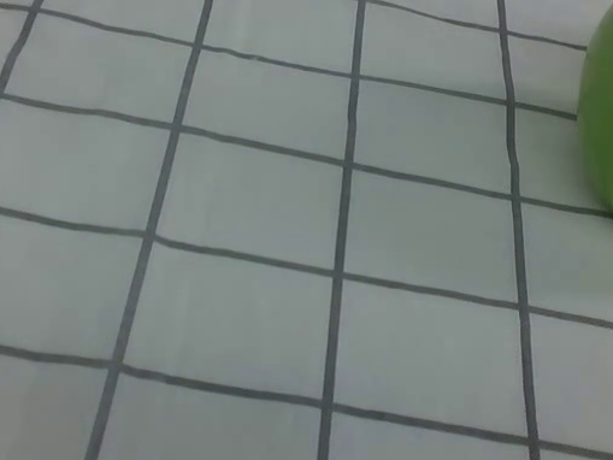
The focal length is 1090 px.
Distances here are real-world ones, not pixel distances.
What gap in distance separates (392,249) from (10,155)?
100mm

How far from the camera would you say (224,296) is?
0.850 ft

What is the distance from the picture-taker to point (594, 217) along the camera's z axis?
30.4cm

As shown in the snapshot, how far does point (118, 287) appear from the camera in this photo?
255 mm

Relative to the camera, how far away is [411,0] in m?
0.359

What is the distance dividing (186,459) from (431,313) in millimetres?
74

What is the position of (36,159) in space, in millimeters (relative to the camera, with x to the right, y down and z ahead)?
(-69, -18, 277)

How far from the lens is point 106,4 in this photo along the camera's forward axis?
324mm

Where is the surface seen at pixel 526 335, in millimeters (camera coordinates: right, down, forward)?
(55, 26, 270)

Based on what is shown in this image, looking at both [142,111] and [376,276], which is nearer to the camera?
[376,276]

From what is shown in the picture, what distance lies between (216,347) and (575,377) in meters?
0.088

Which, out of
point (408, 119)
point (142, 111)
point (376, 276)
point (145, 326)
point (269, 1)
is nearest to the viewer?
point (145, 326)

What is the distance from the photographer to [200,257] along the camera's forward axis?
0.266 m

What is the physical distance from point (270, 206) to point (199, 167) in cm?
2.2

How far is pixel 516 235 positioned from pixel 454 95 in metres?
0.056

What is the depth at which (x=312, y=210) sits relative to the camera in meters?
0.284

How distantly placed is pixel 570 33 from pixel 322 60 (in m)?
0.092

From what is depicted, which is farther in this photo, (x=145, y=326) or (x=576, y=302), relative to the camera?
(x=576, y=302)

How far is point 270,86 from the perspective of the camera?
315 millimetres

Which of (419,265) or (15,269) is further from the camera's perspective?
(419,265)

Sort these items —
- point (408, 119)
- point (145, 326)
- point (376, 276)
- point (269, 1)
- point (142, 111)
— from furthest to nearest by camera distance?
point (269, 1), point (408, 119), point (142, 111), point (376, 276), point (145, 326)

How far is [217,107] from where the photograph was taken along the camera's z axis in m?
0.304

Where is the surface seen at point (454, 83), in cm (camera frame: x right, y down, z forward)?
(4.5, -4.5, 33.2)
